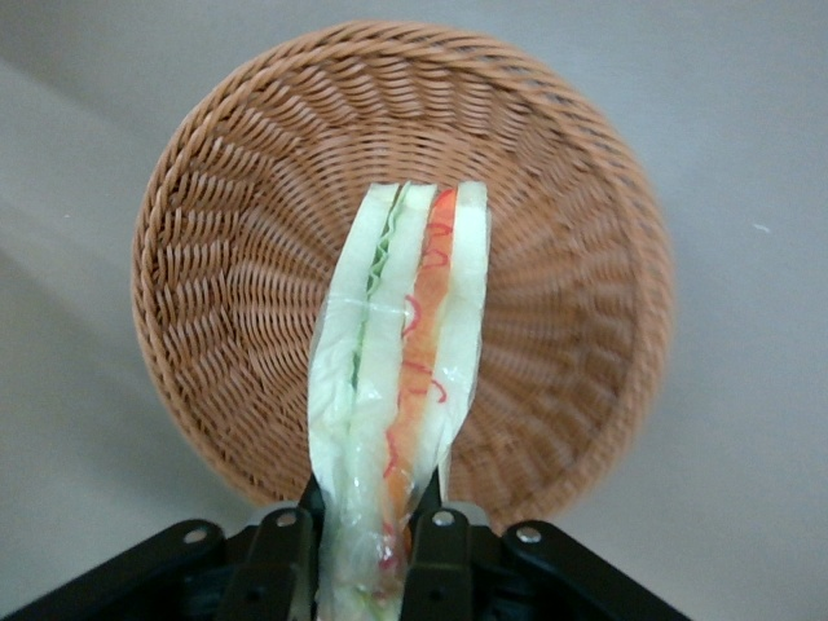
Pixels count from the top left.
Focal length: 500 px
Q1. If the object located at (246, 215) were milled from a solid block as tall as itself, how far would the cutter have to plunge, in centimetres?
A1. Around 4.4 centimetres

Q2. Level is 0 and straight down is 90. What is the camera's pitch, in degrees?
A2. Around 74°

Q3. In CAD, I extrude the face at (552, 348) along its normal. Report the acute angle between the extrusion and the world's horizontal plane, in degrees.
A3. Around 79°

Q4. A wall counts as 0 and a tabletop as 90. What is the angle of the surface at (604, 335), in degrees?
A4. Around 31°

